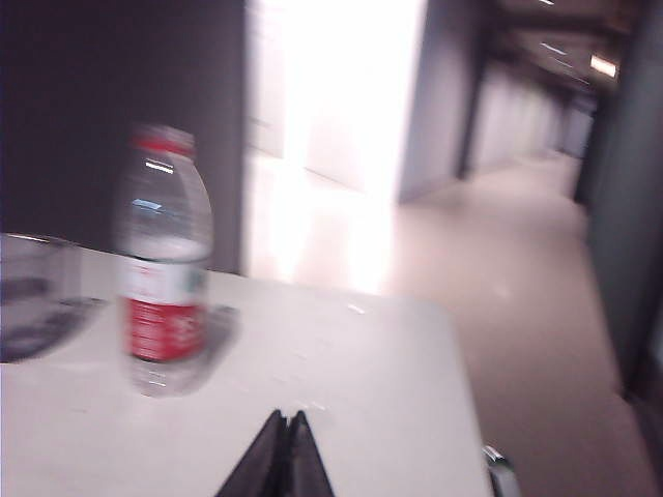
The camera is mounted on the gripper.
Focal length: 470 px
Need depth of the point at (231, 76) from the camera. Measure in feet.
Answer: 8.1 feet, roughly.
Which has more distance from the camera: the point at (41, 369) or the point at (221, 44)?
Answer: the point at (221, 44)
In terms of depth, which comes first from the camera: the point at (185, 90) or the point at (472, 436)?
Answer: The closer one is the point at (472, 436).
